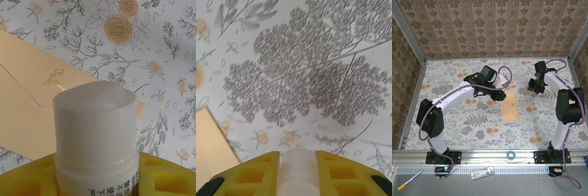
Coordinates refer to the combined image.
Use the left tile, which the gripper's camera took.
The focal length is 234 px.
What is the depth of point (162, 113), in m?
0.294
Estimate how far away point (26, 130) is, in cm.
23.9
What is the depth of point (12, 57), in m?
0.250
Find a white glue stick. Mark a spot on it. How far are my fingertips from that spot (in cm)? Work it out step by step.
Where the fingertips would meet: at (98, 165), depth ~ 9.4 cm
White glue stick: at (93, 133), depth ~ 5.6 cm
Ahead = object depth - fingertip depth = 5.6 - 9.4 = -3.8 cm
Right of the fingertips ~ -0.2 cm
Down from the fingertips ~ -2.1 cm
Straight-line distance = sqrt(ahead**2 + right**2 + down**2) = sqrt((-3.8)**2 + (-0.2)**2 + (-2.1)**2) = 4.3 cm
